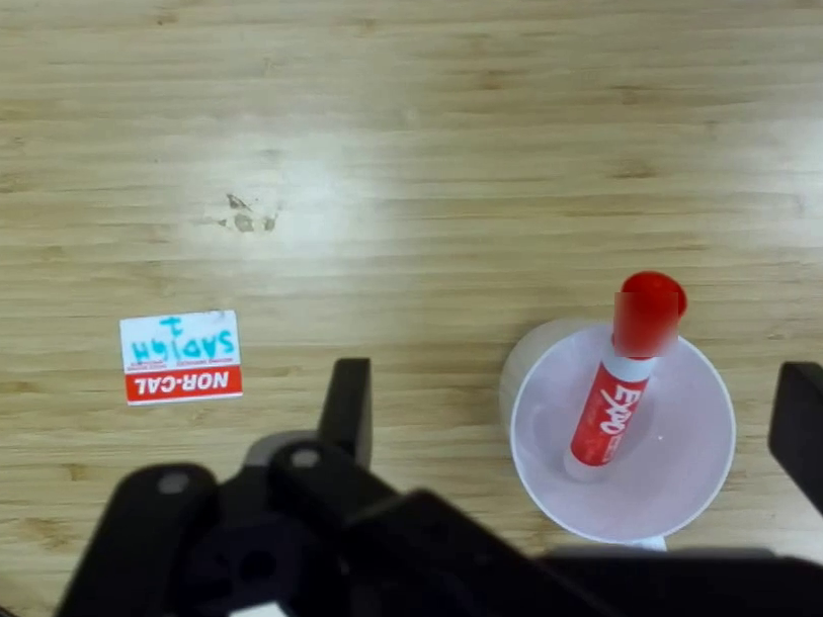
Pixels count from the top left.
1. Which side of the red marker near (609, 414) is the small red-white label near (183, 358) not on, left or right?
Right.
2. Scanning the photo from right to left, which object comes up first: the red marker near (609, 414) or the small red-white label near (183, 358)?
The red marker.
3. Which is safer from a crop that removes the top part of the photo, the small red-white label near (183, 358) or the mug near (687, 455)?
The mug.
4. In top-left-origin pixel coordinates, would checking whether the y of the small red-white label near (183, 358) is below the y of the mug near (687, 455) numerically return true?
Yes.
